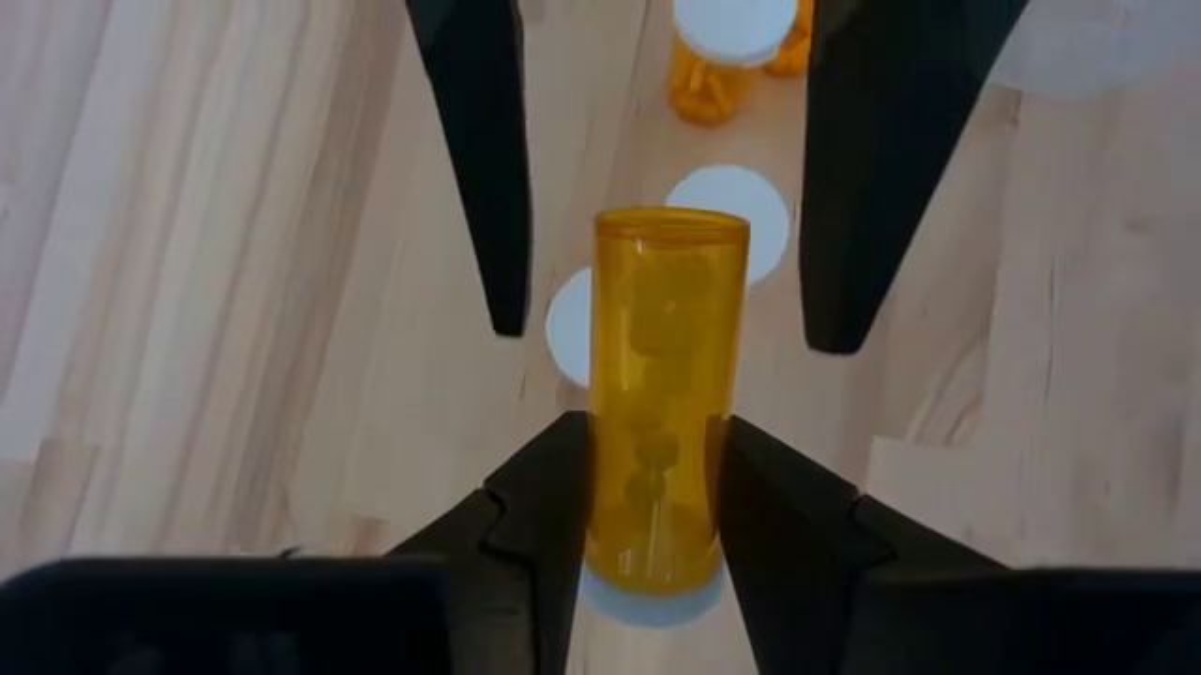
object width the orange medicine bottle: 2.1 centimetres
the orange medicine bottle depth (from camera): 8.7 centimetres
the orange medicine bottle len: 6.0 centimetres
